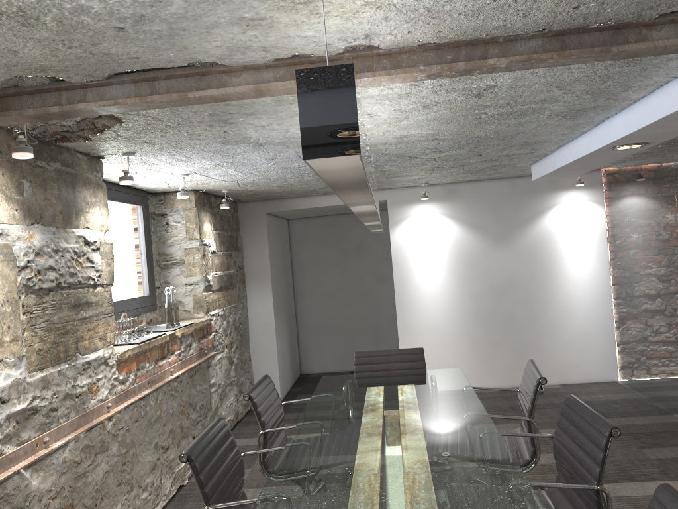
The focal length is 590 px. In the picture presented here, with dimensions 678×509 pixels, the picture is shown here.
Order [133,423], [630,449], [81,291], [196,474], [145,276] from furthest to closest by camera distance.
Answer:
1. [145,276]
2. [630,449]
3. [133,423]
4. [81,291]
5. [196,474]

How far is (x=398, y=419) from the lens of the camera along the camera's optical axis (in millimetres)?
2766

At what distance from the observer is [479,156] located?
14.3ft

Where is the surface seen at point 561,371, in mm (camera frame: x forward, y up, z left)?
(5988, -1192, -2265)

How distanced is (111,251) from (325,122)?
2.84m

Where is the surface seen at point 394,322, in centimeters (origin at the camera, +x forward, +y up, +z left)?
(749, -87, -71)

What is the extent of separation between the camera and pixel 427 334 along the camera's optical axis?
610 cm

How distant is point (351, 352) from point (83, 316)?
193 inches

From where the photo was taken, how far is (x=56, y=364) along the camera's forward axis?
2683 millimetres

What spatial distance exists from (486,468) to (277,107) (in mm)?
1642

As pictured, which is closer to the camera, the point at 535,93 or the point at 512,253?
the point at 535,93

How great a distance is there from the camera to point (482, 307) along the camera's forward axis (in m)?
6.05

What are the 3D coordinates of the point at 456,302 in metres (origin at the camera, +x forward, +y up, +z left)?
(6.07, -0.50, -1.22)

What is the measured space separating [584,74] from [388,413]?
1760 mm

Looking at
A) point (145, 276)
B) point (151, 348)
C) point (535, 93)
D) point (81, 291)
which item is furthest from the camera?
point (145, 276)

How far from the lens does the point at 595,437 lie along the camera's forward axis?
82.9 inches

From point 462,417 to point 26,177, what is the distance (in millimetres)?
2230

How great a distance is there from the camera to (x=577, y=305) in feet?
19.6

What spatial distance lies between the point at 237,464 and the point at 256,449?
233cm

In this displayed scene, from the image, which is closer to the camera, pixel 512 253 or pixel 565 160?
pixel 565 160

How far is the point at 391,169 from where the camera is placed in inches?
186

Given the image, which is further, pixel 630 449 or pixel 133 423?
pixel 630 449

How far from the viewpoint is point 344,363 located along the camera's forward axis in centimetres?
755
